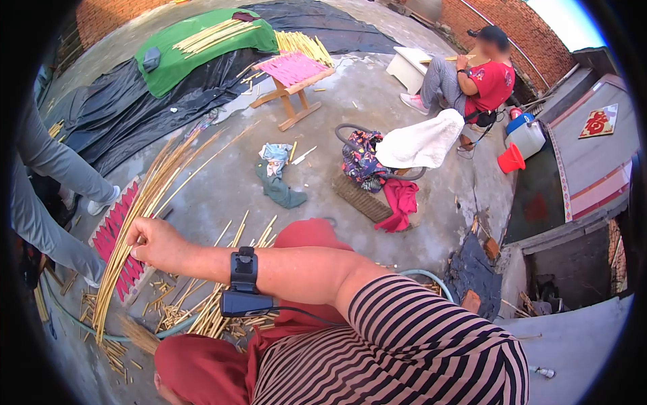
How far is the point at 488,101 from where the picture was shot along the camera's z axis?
86.3 cm

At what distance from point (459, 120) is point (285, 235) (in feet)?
1.739

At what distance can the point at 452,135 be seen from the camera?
1.556 ft

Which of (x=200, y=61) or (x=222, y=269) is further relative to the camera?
(x=200, y=61)

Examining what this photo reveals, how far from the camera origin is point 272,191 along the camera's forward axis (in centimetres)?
79.7

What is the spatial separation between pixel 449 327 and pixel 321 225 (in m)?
0.298

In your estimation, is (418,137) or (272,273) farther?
(418,137)

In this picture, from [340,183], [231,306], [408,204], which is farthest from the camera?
[340,183]

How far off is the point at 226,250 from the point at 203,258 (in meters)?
0.035

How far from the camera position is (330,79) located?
119.7 cm

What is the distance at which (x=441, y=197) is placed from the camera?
110.6 cm

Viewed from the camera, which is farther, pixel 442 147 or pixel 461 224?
pixel 461 224

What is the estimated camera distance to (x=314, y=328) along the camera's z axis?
0.370 metres

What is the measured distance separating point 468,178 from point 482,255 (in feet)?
1.896

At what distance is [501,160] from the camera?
1.565 metres

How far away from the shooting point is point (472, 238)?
1.077m

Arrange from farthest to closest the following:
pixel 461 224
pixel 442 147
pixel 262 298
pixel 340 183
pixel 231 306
pixel 461 224, pixel 340 183, pixel 442 147, pixel 262 298, pixel 231 306

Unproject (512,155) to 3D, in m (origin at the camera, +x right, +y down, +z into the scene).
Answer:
(1.880, -0.475, 1.394)

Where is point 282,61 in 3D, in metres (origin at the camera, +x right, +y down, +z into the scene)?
(-0.191, -0.634, 0.768)

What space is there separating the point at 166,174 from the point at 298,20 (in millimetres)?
2154

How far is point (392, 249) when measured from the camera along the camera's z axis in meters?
0.882

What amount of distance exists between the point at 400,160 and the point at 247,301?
576 mm

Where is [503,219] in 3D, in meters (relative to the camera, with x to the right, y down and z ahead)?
(1.574, 0.152, 1.310)
